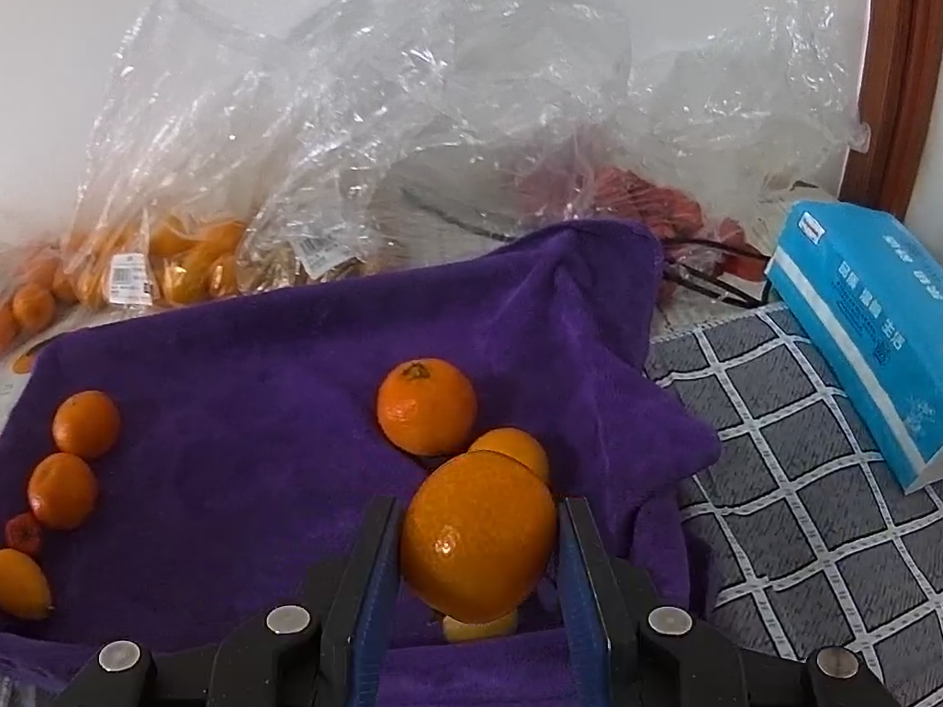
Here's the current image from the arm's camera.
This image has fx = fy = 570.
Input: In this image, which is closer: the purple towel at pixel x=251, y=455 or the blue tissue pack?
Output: blue tissue pack
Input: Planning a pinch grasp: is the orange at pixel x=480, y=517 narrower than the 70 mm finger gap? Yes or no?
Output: Yes
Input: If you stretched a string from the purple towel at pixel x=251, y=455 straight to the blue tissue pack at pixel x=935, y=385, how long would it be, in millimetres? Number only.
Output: 316
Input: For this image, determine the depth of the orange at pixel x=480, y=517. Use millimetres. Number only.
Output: 104
